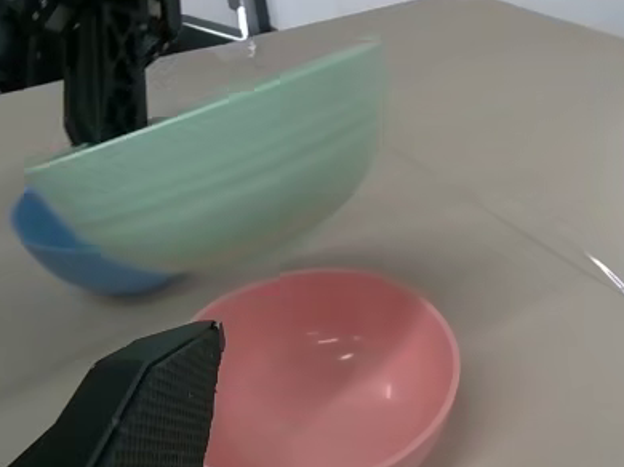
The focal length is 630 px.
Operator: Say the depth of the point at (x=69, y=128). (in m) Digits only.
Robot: 0.287
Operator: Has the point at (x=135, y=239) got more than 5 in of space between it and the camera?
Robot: Yes.
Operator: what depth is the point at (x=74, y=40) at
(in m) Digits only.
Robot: 0.282
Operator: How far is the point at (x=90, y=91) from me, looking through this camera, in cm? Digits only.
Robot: 27.6
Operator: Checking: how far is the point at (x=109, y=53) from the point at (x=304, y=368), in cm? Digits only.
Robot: 17.0
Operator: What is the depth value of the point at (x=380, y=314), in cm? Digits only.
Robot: 30.7
